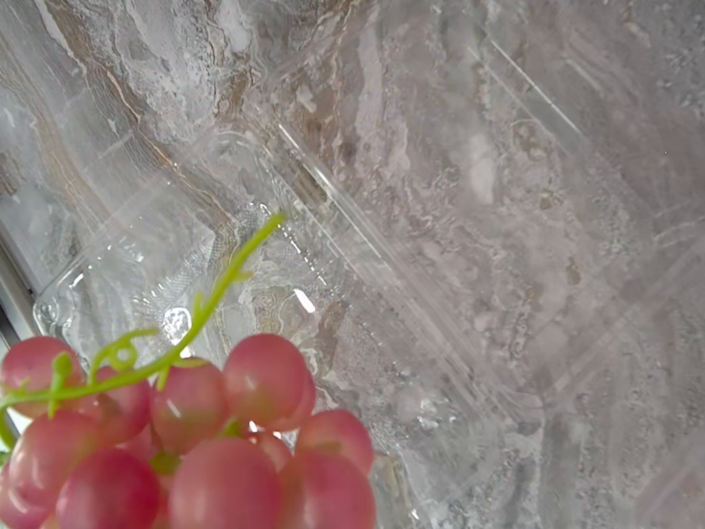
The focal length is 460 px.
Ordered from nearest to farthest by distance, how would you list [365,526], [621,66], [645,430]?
[365,526] → [645,430] → [621,66]

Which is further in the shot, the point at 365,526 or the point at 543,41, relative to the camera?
the point at 543,41

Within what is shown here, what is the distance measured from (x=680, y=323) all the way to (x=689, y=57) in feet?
0.375

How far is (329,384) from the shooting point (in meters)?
0.233

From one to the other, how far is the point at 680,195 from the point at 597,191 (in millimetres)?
34

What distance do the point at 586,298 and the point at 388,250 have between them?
3.64 inches

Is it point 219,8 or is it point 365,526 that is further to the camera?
point 219,8

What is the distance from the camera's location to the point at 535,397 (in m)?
0.231

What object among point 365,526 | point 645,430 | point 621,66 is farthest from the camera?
point 621,66

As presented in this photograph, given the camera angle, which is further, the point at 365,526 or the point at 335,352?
the point at 335,352

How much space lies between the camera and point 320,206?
24.4cm

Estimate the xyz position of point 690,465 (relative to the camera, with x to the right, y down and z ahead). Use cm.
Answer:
(14.6, 8.4, 22.7)

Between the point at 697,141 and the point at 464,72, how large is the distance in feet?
0.352

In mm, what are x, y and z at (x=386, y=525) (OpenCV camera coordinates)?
(15, 120, 224)

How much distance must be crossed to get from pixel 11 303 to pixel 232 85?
17.7 cm

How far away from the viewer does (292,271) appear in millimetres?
240

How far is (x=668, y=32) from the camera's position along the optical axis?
0.251 m

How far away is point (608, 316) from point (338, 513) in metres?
0.200

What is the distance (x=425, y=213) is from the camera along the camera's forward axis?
24.3 cm

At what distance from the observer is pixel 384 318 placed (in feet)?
0.776

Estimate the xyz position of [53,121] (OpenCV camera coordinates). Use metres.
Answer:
(-0.180, -0.081, 0.254)

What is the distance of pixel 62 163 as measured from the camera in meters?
0.251

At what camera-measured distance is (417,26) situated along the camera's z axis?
254 millimetres
